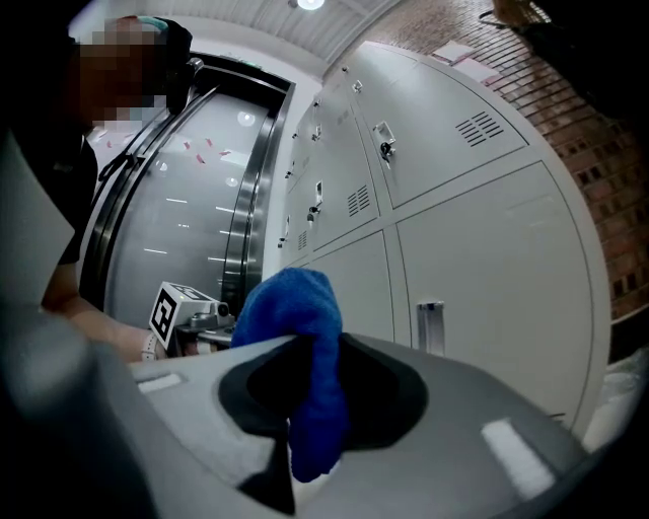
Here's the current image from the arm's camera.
Comparing pixel (226, 210) and pixel (393, 219), the smaller distance from the camera belongs to pixel (393, 219).
Pixel (363, 258) sits 32.6 cm from the camera.
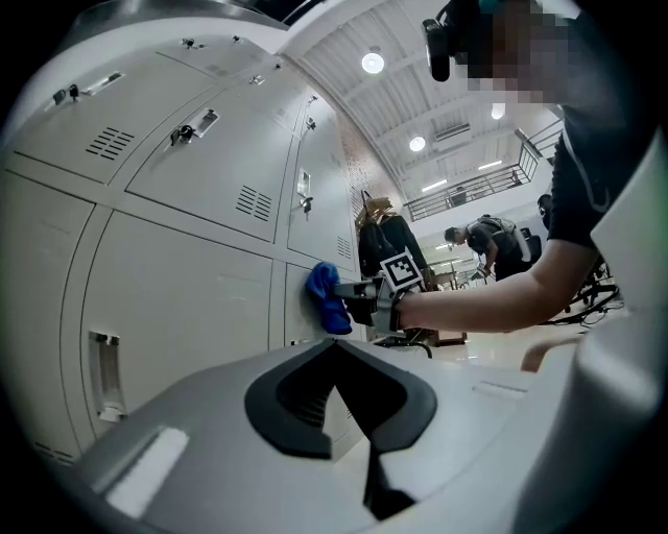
Comparing pixel (457, 341) and pixel (287, 181), the smaller distance from the camera belongs to pixel (287, 181).
Pixel (370, 188) sits 263.4 cm from the camera.
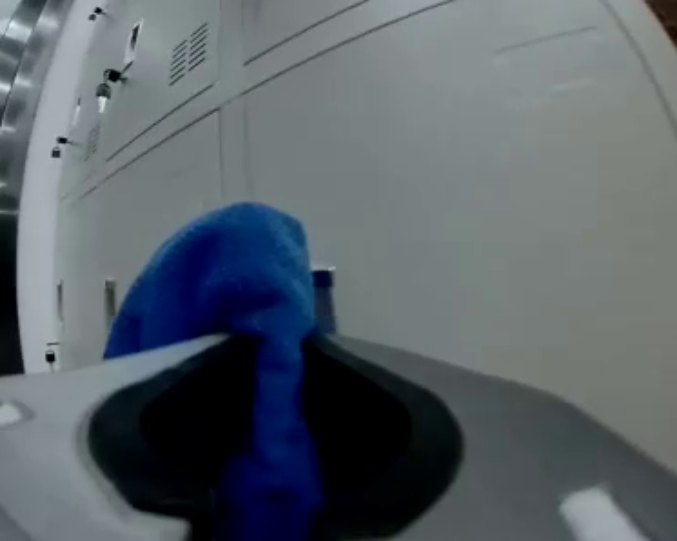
Comparing pixel (331, 53) and pixel (31, 242), the smaller distance from the camera belongs to pixel (331, 53).
Pixel (269, 363) sits 9.9 cm from the camera.
